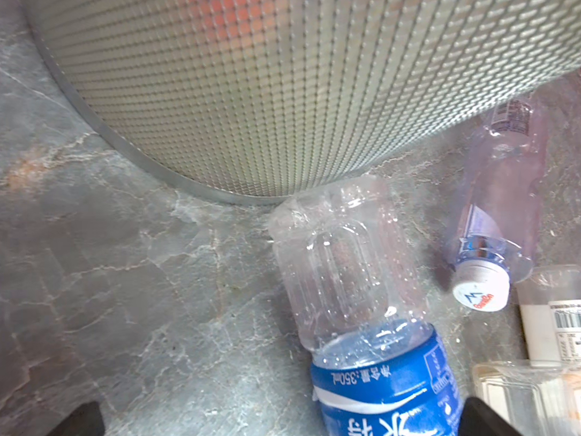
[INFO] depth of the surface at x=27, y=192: 5.8 in.
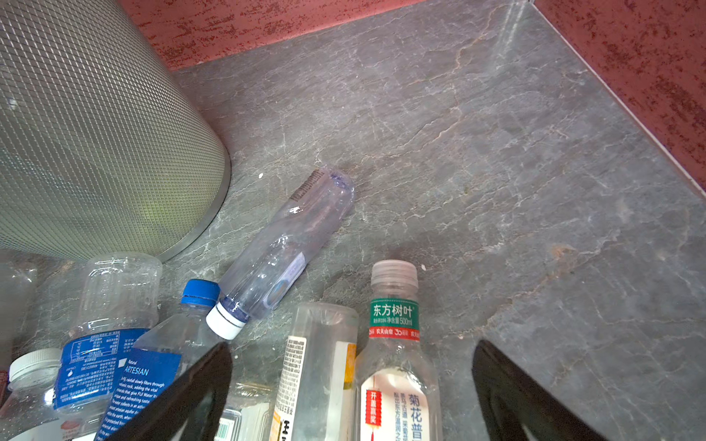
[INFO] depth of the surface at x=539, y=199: 10.3 in.
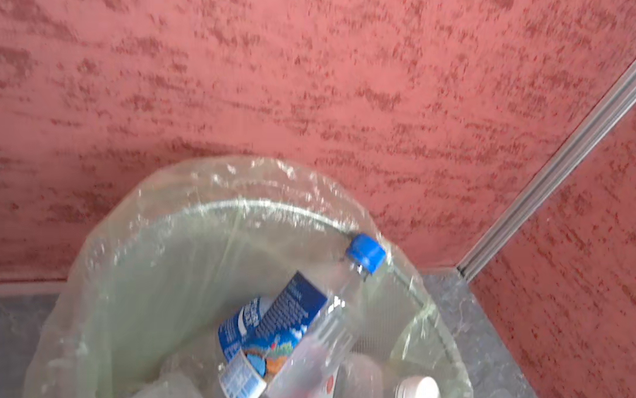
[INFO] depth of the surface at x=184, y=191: 11.5 in.
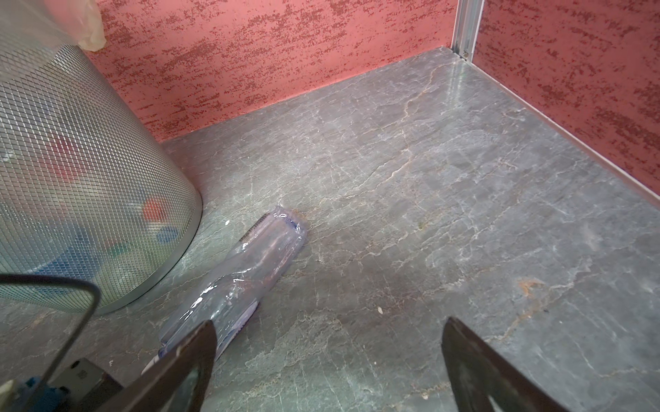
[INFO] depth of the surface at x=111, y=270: 10.0 in.
